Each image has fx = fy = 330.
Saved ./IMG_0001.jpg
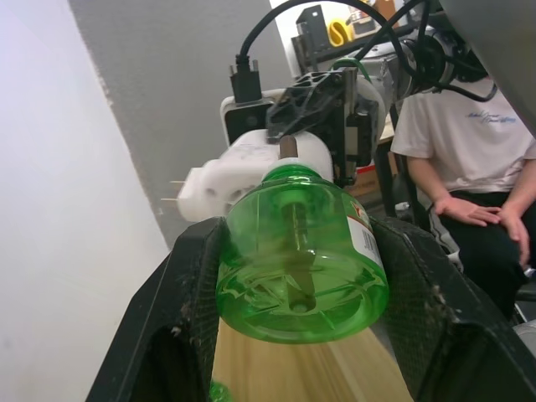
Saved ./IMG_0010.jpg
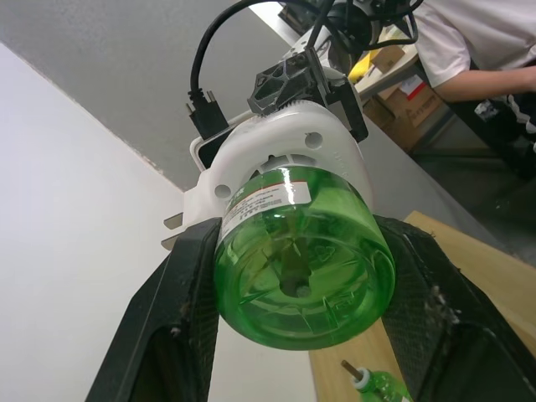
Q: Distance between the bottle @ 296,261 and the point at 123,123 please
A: 28.3 in
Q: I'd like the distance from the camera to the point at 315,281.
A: 3.0 in
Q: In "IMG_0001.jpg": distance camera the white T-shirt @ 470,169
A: 37.7 in
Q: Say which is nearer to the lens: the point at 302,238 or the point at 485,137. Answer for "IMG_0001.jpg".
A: the point at 302,238
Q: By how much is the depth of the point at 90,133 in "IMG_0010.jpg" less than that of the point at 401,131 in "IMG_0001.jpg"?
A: 13.6 in
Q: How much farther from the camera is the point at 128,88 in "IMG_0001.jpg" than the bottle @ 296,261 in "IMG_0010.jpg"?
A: 22.9 in
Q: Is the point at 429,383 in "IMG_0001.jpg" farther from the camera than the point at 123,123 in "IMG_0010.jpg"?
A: no
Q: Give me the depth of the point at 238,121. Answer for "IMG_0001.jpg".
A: 9.2 in
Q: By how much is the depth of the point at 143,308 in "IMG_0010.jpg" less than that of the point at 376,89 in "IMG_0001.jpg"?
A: 7.1 in
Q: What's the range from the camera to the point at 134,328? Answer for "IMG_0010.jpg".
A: 2.4 in
